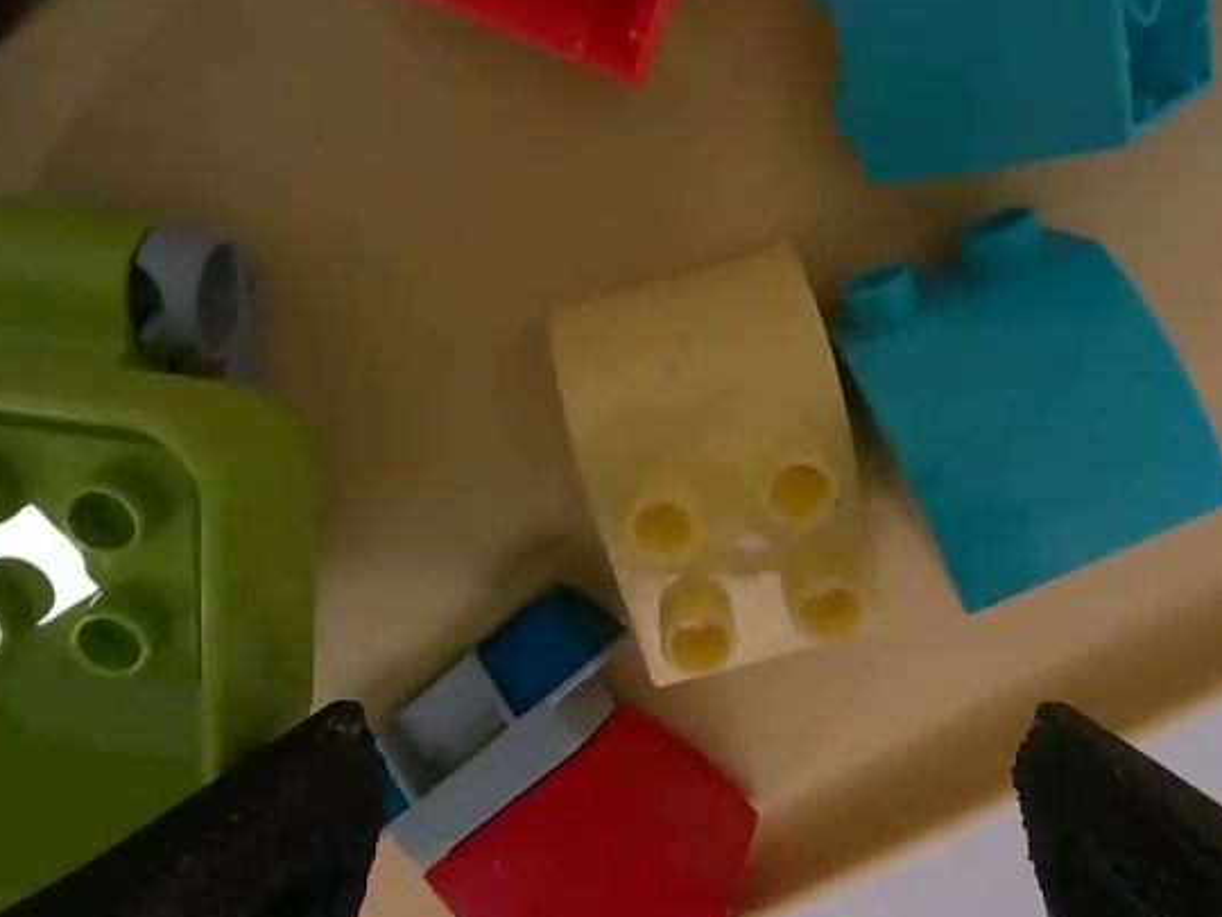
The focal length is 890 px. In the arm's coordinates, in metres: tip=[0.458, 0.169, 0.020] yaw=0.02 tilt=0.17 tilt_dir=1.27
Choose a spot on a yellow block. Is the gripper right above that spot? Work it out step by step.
Yellow block: pixel (716, 438)
Going straight down, the gripper lands at: (688, 670)
Offset right in the picture ≈ 0.004 m
Offset up in the picture ≈ 0.030 m
Picture right, in the arm's axes = (cos(yaw), sin(yaw)) = (cos(0.02), sin(0.02)) = (1.000, 0.020)
Picture up, in the arm's axes = (-sin(yaw), cos(yaw)) = (-0.020, 1.000)
Move = offset right × picture right + offset up × picture up = 0.004 × (1.000, 0.020) + 0.030 × (-0.020, 1.000) = (0.003, 0.030) m
Target = tip + move = (0.458, 0.169) + (0.003, 0.030) = (0.461, 0.199) m
Length of the move = √(0.003² + 0.030²) = 0.030 m
Lined up (within 0.02 m)? 0.030 ≥ 0.02, so no
